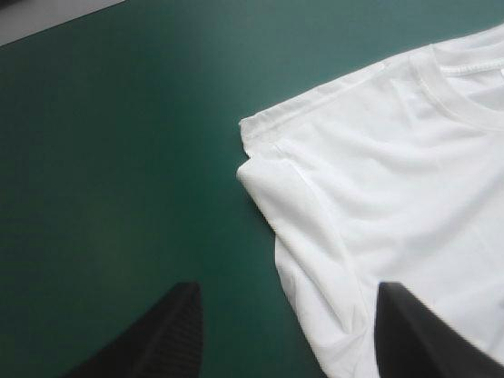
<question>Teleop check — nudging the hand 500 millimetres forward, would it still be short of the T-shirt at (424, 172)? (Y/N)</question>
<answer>N</answer>
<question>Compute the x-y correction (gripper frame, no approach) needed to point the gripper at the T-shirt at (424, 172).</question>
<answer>Right 126 millimetres, down 53 millimetres</answer>
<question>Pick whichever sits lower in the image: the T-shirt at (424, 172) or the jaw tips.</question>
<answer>The jaw tips</answer>
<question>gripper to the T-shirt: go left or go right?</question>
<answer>Right</answer>
